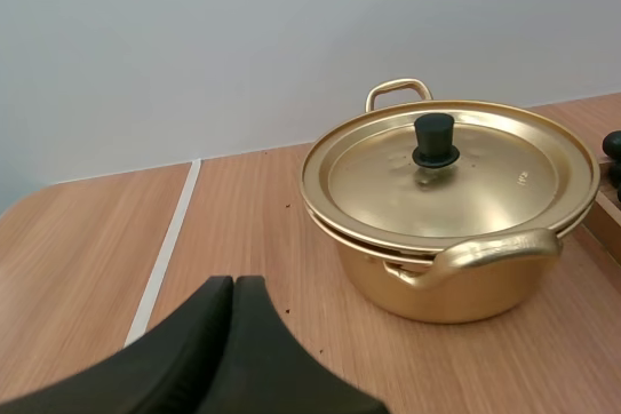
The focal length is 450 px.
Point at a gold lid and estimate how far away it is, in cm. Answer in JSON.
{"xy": [523, 174], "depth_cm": 25.0}
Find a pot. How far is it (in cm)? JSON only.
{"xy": [450, 208], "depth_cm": 23.5}
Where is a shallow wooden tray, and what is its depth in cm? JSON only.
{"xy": [616, 224], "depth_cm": 27.1}
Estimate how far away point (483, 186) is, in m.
0.244
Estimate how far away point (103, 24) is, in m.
0.426
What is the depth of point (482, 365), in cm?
23.7
